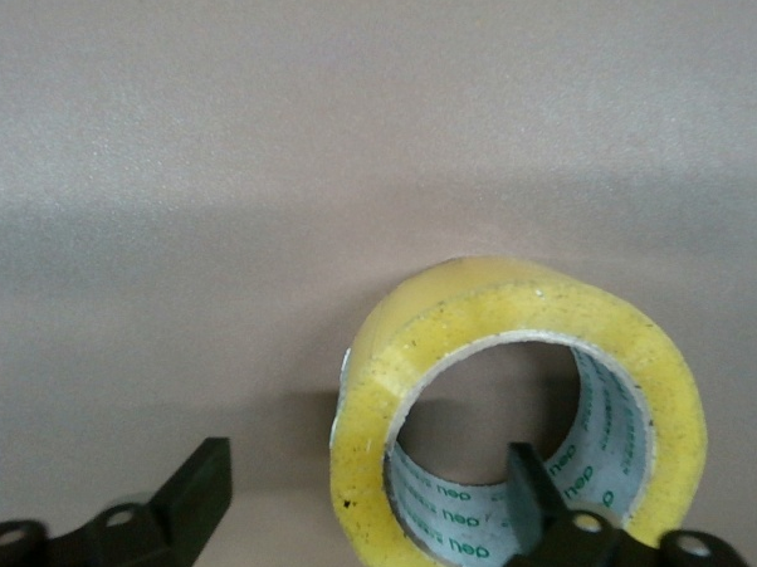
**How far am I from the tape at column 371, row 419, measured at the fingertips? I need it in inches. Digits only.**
1.9

